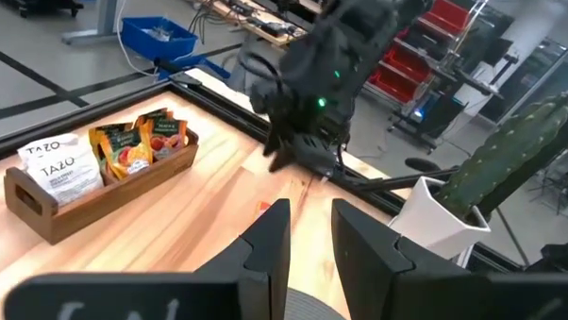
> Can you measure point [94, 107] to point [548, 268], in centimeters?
Roughly 98.7 centimeters.
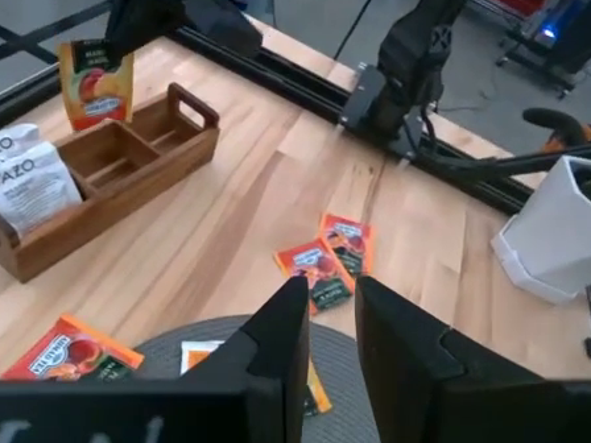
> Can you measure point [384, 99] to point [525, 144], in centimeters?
Roughly 256.1 centimeters.
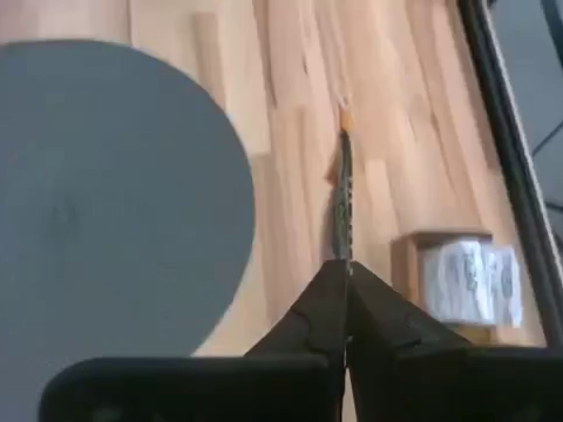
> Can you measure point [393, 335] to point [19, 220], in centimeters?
Roughly 39.7 centimeters.
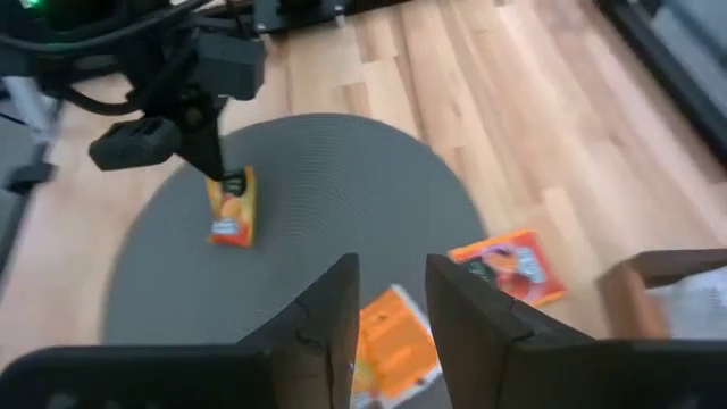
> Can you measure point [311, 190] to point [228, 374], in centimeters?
Roughly 35.1 centimeters.
